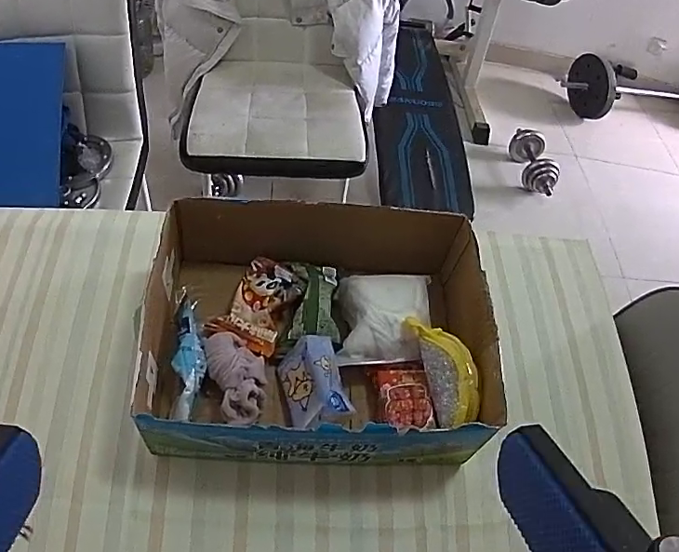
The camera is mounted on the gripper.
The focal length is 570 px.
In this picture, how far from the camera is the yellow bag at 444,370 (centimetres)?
The yellow bag at 444,370 sits about 56.3 centimetres away.
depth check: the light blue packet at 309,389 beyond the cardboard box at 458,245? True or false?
False.
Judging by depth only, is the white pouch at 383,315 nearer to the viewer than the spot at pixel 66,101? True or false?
True.
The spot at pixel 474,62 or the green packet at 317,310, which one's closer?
The green packet at 317,310 is closer to the camera.
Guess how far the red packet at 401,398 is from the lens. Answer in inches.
22.5 inches or so.
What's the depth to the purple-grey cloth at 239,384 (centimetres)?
It's roughly 54.4 centimetres from the lens.
